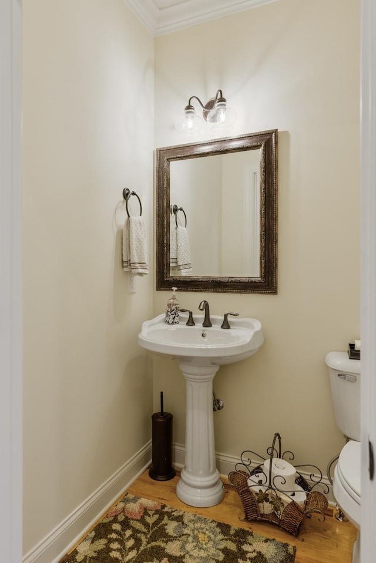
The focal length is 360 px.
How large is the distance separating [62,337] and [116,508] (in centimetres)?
100

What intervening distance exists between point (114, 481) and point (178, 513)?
388 millimetres

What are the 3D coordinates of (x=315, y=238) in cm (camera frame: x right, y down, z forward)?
(69, -23, 192)

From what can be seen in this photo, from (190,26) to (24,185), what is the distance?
164cm

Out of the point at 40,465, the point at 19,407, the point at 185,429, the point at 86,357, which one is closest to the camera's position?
the point at 19,407

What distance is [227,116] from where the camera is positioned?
2.09 metres

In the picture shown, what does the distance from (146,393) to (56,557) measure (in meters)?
0.95

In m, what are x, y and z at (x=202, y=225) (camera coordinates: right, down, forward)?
(0.09, -0.35, 2.22)

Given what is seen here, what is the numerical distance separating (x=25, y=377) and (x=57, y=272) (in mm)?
448

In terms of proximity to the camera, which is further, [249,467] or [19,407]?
[249,467]

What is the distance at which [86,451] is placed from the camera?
174cm

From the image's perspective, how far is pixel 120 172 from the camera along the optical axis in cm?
200

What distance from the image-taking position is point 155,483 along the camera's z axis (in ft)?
6.89

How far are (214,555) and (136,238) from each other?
1560mm

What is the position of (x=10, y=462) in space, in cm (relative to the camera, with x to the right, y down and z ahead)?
(-35, 36, 71)

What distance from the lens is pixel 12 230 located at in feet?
2.32

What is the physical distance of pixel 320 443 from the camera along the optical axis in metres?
1.93

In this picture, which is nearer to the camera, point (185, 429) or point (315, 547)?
point (315, 547)

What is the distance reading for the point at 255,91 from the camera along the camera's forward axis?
2.05m

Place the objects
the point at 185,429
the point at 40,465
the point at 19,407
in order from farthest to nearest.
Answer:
the point at 185,429, the point at 40,465, the point at 19,407

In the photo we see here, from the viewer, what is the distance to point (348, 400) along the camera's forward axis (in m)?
1.71

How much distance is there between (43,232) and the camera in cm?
147
